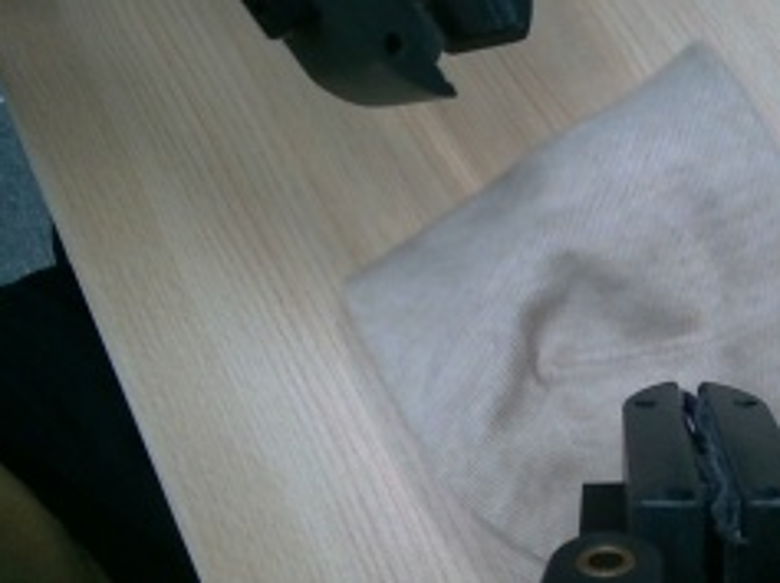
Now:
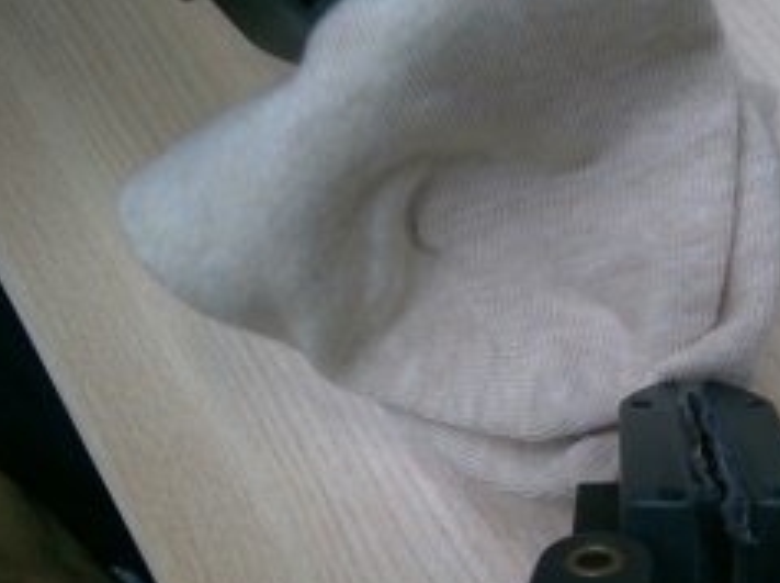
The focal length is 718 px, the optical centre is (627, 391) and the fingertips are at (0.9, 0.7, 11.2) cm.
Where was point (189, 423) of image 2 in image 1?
[272, 501]
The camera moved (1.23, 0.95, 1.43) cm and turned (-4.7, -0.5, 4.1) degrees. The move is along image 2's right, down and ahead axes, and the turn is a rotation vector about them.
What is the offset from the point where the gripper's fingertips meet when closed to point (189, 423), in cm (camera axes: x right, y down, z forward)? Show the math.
In image 1: (272, 501)
Lens distortion: small
Without the rotation = (272, 501) rotated by (4.7, 0.5, -4.1) degrees = (290, 465)
Parallax in x = 290 − 189 = 101 px
Pixels from centre = 290 − 627 = -337 px
Depth = (focal length × move right − pixels from centre × move ahead) / parallax = (718 × 1.23 − (-337) × 1.43) / 101 = (883.14 − (-481.91)) / 101 = 1365.05 / 101 = 13.5 cm
Right of the camera = (x − centre x) × depth / focal length = (189 − 627) × 13.5 / 718 = -8.2 cm
Down from the camera = (y − centre y) × depth / focal length = (423 − 391) × 13.5 / 718 = 0.6 cm
Offset = (right, down, depth) − fingertips = (-8.2, 0.6, 13.5) − (0.9, 0.7, 11.2) = (-9.1, -0.1, 2.3) cm
If I closed now, would that point be between the fingertips? no
